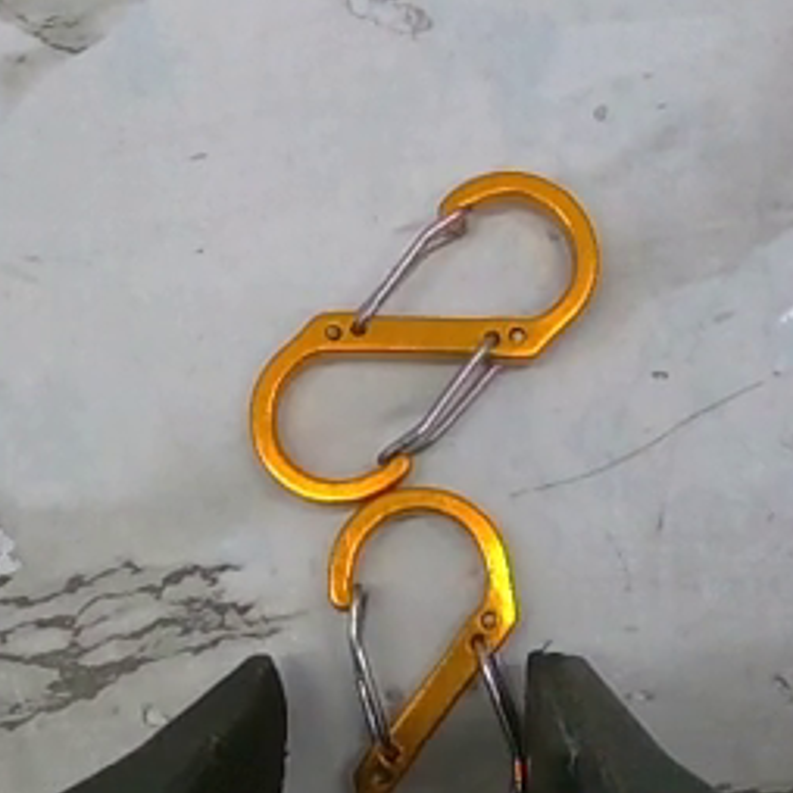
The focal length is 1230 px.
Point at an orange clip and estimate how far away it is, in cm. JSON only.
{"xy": [485, 341], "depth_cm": 15.4}
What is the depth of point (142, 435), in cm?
15.6
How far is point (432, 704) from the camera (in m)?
0.151
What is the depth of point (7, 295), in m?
0.158
